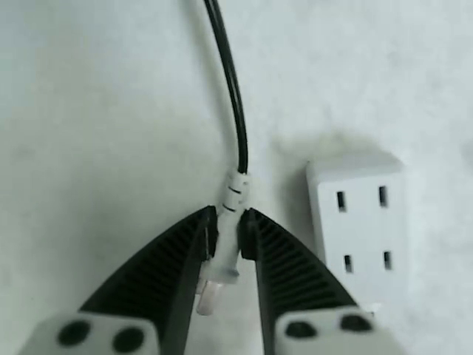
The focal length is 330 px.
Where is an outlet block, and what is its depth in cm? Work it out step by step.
Position in the image: (358, 222)
Opposite edges: (314, 236), (405, 226)
Apparent size = sqrt((405 - 314)^2 + (236 - 226)^2) = 92 px
Actual size: about 2.7 cm
Distance = focal length * actual size / apparent size = 330 * 2.7 / 92 = 9.7 cm
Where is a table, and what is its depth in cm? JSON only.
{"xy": [89, 112], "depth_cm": 13.0}
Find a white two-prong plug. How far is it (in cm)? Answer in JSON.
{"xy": [225, 256], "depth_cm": 12.8}
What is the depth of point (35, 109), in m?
0.134
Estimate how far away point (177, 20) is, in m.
0.114
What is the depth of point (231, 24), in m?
0.112
